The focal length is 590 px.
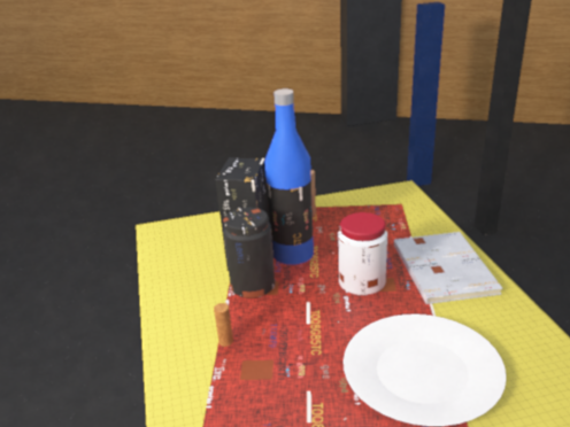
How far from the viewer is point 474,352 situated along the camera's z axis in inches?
32.00

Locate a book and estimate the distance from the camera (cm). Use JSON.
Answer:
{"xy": [446, 268], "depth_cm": 99.5}

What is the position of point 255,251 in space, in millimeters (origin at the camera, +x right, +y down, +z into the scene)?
(-46, 60, 923)

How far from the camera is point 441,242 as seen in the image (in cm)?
106.6

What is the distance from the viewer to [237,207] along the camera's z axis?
979 millimetres

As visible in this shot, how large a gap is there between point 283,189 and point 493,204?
1619 mm

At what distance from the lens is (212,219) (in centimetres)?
121.8

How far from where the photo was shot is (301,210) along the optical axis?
1006 millimetres

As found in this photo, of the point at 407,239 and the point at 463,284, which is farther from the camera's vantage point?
the point at 407,239

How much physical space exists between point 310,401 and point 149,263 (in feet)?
1.486

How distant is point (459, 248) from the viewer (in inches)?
41.16

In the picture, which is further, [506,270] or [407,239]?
[506,270]

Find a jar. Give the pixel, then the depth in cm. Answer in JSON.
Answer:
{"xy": [362, 253], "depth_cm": 91.6}

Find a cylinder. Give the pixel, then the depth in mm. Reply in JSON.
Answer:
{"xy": [223, 324], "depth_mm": 849}

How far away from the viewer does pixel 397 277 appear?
3.283ft

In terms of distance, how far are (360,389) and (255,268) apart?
0.884 feet

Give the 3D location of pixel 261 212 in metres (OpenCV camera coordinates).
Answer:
(-0.037, -0.001, 0.943)

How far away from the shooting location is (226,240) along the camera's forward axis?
928mm

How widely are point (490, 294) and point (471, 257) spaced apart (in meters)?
0.093

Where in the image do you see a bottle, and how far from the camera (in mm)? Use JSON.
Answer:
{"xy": [289, 187], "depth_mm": 980}
